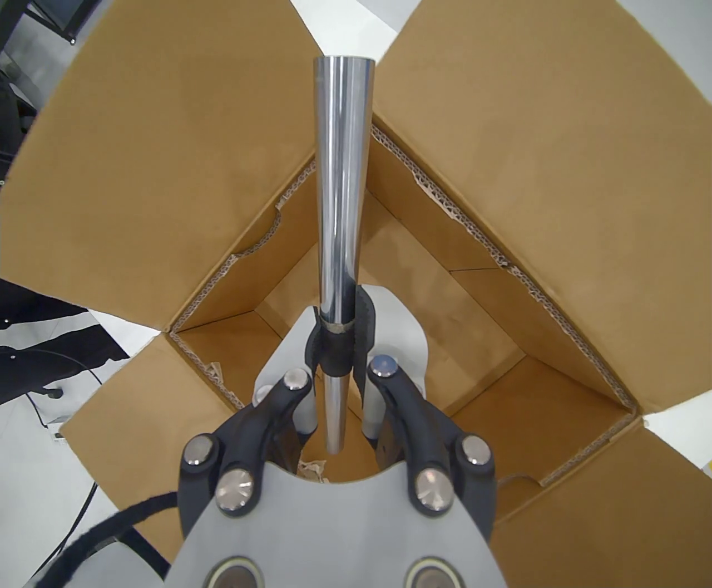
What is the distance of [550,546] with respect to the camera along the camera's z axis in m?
0.175

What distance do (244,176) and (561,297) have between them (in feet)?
0.711

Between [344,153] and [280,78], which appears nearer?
[344,153]

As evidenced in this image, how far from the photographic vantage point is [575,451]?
0.200 m

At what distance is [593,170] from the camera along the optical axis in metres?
0.135

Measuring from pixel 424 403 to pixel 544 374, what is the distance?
0.282 metres

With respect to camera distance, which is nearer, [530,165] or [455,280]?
[530,165]

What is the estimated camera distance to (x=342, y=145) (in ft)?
0.259

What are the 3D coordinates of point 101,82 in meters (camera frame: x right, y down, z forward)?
(-0.109, -0.098, 0.109)

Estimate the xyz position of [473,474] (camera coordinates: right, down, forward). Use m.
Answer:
(0.030, 0.041, 0.063)

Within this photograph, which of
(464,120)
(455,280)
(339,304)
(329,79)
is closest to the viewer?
(329,79)

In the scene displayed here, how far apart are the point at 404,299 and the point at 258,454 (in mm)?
289

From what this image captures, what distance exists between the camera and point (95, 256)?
6.16 inches

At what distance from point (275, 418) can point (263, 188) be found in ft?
0.496

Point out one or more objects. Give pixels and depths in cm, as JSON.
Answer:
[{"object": "shiny metal tube", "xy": [339, 166], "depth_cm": 8.2}]

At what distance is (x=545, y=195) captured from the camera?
15.0 cm

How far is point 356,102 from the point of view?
73 mm

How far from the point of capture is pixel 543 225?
15.6 cm
